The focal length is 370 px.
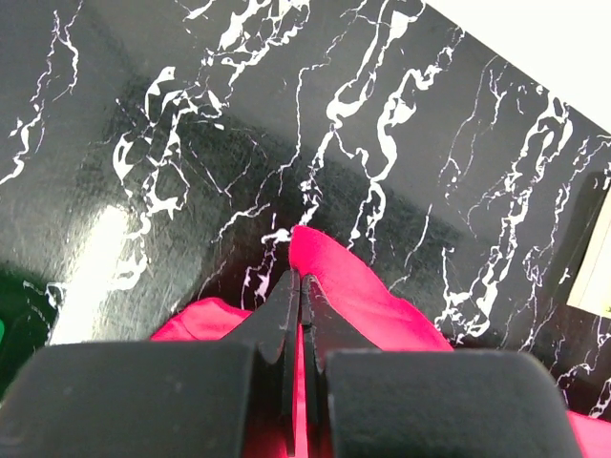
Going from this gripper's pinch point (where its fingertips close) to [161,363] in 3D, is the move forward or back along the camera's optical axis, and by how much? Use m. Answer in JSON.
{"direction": "back", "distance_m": 0.116}

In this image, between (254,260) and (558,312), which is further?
(558,312)

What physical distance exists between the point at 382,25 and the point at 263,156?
0.418 feet

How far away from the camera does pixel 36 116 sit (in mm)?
222

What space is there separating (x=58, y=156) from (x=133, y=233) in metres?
0.06

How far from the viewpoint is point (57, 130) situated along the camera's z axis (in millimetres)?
226

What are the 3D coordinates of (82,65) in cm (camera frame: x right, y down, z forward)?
(-13.6, -10.2, 22.4)

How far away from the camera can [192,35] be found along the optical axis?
0.24m

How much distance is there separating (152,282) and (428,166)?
222mm

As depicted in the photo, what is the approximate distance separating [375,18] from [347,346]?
0.846ft

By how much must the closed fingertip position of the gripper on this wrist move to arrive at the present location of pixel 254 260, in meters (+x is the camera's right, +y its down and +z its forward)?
(-0.036, 0.001, 0.119)

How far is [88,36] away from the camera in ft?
0.73

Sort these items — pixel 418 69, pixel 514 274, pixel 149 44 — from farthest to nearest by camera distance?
1. pixel 514 274
2. pixel 418 69
3. pixel 149 44

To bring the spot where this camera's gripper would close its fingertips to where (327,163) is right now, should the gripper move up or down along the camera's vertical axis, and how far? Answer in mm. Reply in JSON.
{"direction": "up", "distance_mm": 69}

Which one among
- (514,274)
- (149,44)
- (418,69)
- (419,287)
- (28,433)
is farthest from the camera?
(514,274)

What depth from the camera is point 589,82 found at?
0.988 ft

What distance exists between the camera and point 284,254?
0.28 m

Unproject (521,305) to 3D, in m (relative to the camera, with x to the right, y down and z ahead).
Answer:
(0.195, 0.067, 0.335)

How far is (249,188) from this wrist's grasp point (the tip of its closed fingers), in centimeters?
12.7

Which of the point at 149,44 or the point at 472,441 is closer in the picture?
the point at 472,441

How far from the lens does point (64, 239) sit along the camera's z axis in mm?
236

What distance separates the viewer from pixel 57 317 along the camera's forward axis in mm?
243

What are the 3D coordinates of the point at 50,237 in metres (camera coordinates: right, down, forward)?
(-0.163, 0.003, 0.234)

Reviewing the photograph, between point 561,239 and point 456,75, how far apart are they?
0.589ft

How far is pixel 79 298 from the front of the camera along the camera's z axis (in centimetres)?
24.4

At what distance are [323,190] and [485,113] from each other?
5.82 inches

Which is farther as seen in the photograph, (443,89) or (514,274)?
(514,274)
